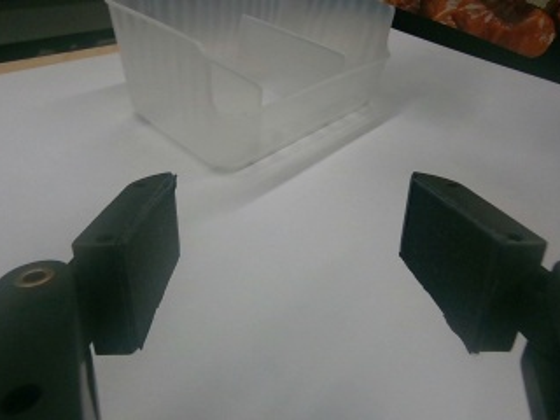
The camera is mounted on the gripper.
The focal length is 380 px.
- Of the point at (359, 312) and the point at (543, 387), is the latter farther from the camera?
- no
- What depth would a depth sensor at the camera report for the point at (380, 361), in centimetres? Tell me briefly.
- The depth at the point at (380, 361) is 18.5 cm.
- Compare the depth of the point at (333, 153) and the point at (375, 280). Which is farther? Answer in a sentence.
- Depth comparison of the point at (333, 153) and the point at (375, 280): the farther is the point at (333, 153).
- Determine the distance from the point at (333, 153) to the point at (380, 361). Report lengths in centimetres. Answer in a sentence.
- Taking depth into account, the point at (333, 153) and the point at (380, 361) are 18.7 cm apart.
